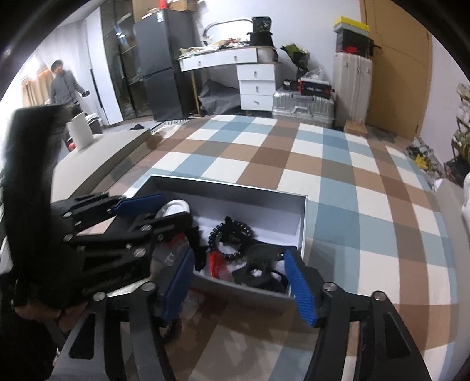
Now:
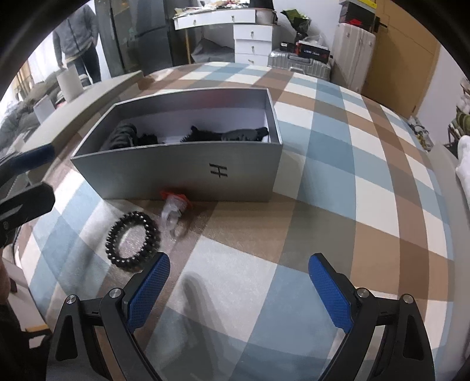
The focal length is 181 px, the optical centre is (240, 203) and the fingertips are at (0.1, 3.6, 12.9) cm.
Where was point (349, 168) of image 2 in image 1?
[355, 243]
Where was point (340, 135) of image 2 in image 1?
[347, 202]
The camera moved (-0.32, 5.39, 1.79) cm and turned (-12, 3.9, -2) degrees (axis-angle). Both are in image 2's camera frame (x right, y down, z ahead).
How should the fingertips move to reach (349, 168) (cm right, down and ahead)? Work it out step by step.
In image 1: (355, 243)
Lens distortion: too large to triangulate
Estimated depth: about 18.4 cm
Right of the camera: about 12.9 cm
Down from the camera: about -4.2 cm
From the fingertips = (right, down, depth) - fingertips = (12.9, -4.2, 18.4) - (0.1, 3.6, 12.9) = (12.8, -7.8, 5.5) cm
If I closed now, would that point be between the fingertips? no
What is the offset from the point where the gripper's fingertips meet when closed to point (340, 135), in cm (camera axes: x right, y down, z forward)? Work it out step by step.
In image 1: (347, 202)
Lens distortion: too large to triangulate
Estimated depth: about 22.1 cm
Right of the camera: about 14.5 cm
Down from the camera: about -10.0 cm
From the fingertips = (right, down, depth) - fingertips = (14.5, -10.0, 22.1) - (0.1, 3.6, 12.9) = (14.4, -13.6, 9.2) cm
If I closed now, would that point be between the fingertips? no
